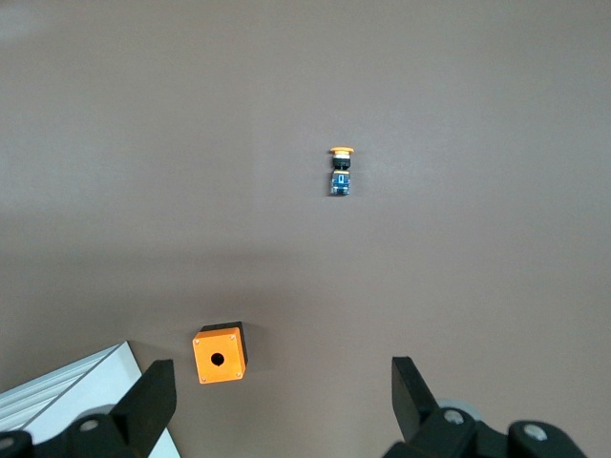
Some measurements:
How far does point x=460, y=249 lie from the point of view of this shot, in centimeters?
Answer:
Point x=460, y=249 sits about 65.1 centimeters away.
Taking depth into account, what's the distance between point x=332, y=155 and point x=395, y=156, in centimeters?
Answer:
They're about 10.8 centimeters apart.
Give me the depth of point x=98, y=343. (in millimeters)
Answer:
Somewhere near 666 millimeters.
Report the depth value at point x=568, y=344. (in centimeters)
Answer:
The camera is 66.7 centimeters from point x=568, y=344.
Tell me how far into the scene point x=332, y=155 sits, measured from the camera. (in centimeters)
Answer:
Approximately 63.5 centimeters.
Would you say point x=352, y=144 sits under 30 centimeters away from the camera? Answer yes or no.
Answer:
No.
